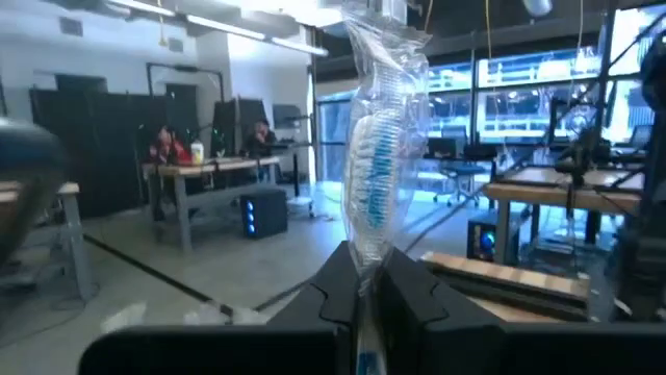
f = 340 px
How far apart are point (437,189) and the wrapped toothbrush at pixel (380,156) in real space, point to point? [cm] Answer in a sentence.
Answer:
The direct distance between point (437,189) and the wrapped toothbrush at pixel (380,156) works out to 465.3cm.
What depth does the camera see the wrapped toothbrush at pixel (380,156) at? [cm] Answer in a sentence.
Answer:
The camera is separated from the wrapped toothbrush at pixel (380,156) by 8.2cm.
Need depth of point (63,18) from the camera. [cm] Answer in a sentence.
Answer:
Along the camera's viewing axis, point (63,18) is 373.6cm out.
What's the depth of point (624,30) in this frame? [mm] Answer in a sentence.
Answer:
Looking through the camera, point (624,30) is about 3224mm away.
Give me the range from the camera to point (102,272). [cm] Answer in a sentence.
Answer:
From the viewpoint of this photo, point (102,272) is 289.7cm away.
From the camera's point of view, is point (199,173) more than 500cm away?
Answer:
No.
